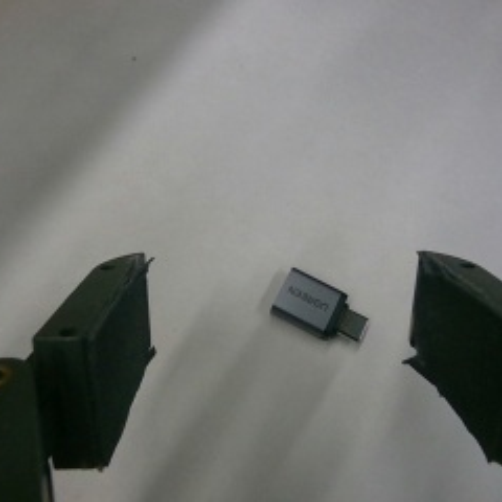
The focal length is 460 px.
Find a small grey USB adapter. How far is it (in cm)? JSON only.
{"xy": [310, 306], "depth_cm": 12.8}
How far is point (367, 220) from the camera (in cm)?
14.7
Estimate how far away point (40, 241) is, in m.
0.141
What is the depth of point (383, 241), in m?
0.145
